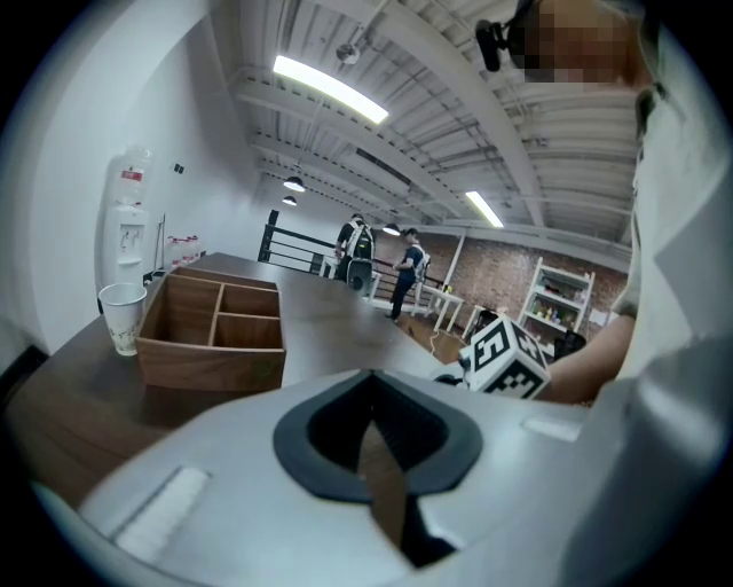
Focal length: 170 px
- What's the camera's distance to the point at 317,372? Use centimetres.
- ~25.6 cm
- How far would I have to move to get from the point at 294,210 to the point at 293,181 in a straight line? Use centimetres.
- ~181.8 cm
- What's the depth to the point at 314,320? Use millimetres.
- ~427 mm
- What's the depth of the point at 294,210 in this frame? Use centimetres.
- ~457.2 cm
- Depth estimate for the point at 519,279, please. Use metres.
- ~2.741 m
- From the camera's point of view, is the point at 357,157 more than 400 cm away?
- no
